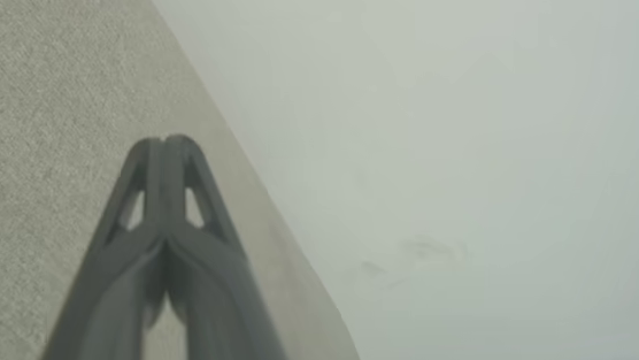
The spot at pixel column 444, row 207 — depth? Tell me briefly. Approximately 91.5 cm.
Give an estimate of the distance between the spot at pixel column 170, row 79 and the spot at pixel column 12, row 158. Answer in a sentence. The distance is about 19.0 cm.
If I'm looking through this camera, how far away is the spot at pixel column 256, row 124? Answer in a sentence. The spot at pixel column 256, row 124 sits about 77.6 cm away.
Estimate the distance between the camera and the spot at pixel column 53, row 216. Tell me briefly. 23.1 cm, roughly.
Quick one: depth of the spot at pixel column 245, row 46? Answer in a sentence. That's 68.6 cm.
